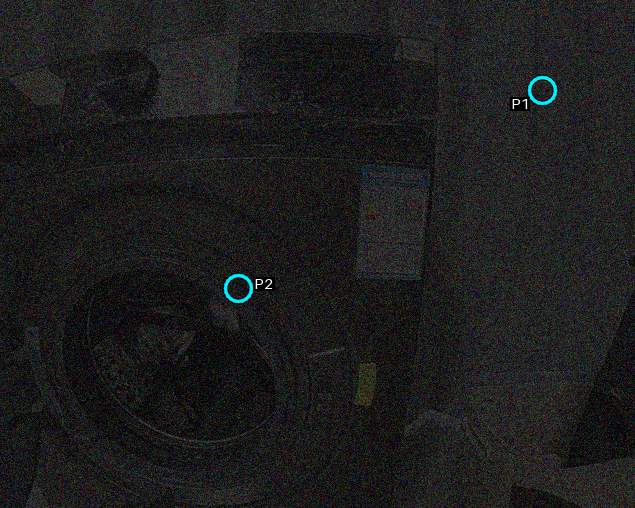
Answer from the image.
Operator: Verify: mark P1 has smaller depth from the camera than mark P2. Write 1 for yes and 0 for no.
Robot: 0
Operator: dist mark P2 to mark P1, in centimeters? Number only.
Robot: 93.5
